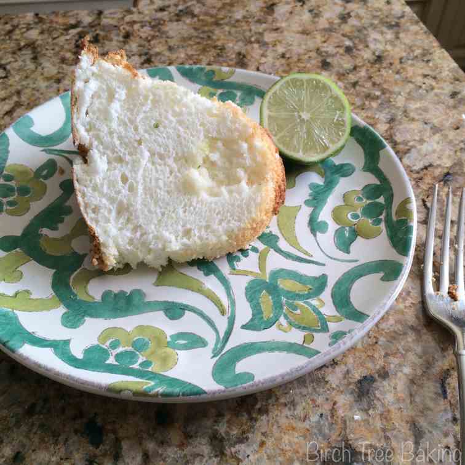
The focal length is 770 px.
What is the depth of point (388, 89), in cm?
47.2
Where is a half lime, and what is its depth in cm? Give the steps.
Location: (306, 117)
Opposite edges: (272, 85), (341, 149)
Size in the image = sqrt((341 - 272)^2 + (149 - 85)^2) = 94 px
True size ≈ 4.8 cm
Distance from the camera = focal length * true size / size in the image = 770 * 4.8 / 94 = 39.3 cm
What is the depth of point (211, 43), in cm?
50.7
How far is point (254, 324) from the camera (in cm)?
33.5
